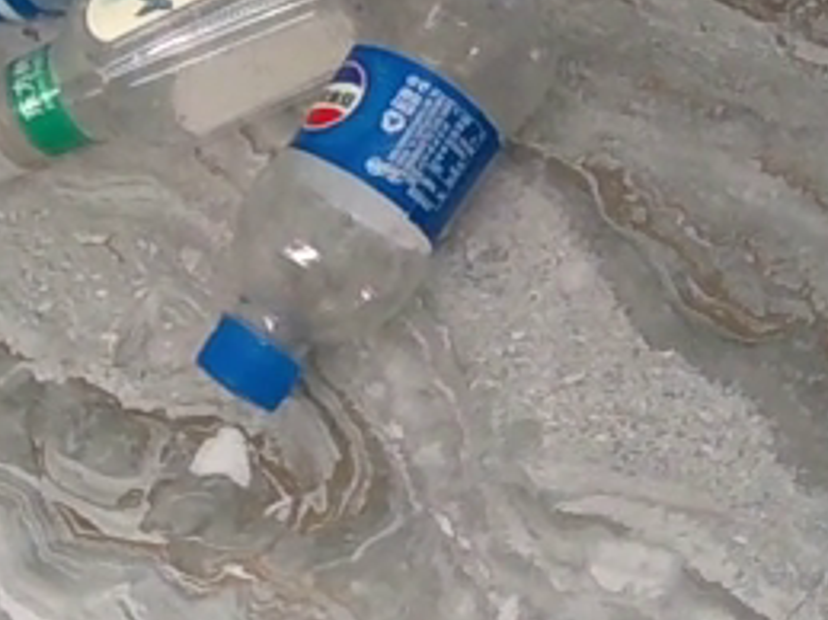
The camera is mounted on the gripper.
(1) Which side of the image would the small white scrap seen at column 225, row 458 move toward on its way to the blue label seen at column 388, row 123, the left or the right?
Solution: right
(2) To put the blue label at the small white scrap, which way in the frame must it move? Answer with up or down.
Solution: down
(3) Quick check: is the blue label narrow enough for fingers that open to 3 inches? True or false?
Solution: true
